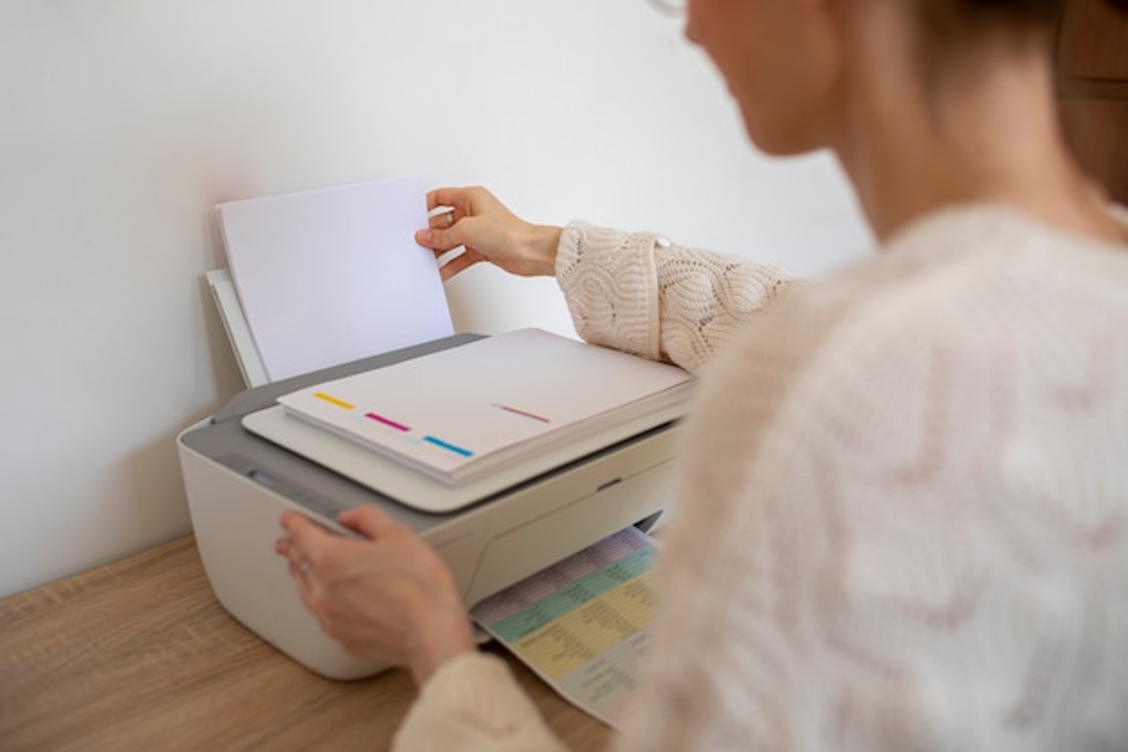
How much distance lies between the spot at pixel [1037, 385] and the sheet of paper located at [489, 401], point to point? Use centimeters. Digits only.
52.5
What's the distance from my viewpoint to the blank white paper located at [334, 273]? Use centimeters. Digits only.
145.5
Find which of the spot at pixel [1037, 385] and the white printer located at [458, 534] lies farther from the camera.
white printer located at [458, 534]
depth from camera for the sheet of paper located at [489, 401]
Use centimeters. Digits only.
129.7
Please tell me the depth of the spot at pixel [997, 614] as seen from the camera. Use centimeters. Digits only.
89.7
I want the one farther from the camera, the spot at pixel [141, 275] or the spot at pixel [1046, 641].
spot at pixel [141, 275]
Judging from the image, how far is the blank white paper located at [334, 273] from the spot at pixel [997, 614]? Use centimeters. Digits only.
75.6
